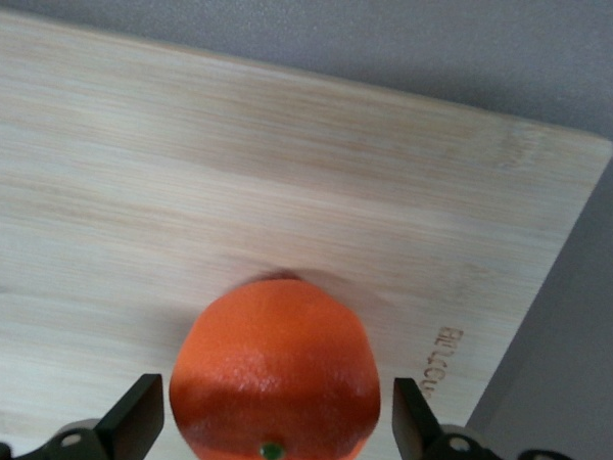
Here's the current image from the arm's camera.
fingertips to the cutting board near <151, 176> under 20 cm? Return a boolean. true
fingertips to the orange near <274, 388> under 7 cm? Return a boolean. true
